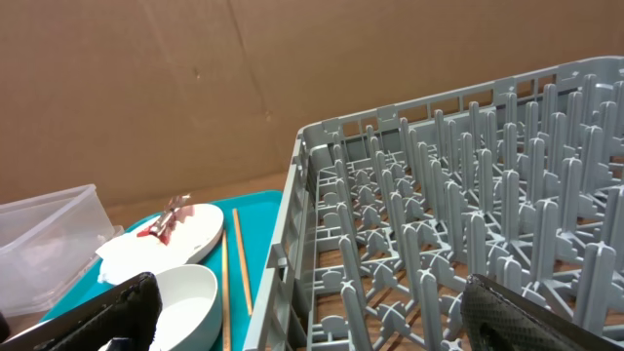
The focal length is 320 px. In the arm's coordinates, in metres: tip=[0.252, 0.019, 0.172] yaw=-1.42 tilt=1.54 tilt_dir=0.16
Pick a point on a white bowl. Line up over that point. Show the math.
White bowl: pixel (178, 286)
Going straight down, the gripper lands: below the image
Offset right in the image ≈ -0.197 m
Offset up in the image ≈ 0.198 m
Image right, in the arm's axes = (cos(yaw), sin(yaw)) = (cos(-1.42), sin(-1.42)) = (0.150, -0.989)
Image up, in the arm's axes = (-sin(yaw), cos(yaw)) = (0.989, 0.150)
Move = offset right × image right + offset up × image up = -0.197 × (0.150, -0.989) + 0.198 × (0.989, 0.150) = (0.166, 0.225) m
New position = tip + move = (0.252, 0.019) + (0.166, 0.225) = (0.418, 0.244) m
Length of the move = √(0.166² + 0.225²) = 0.280 m
Lined up before the move (within 0.02 m)? 0.280 ≥ 0.02, so no
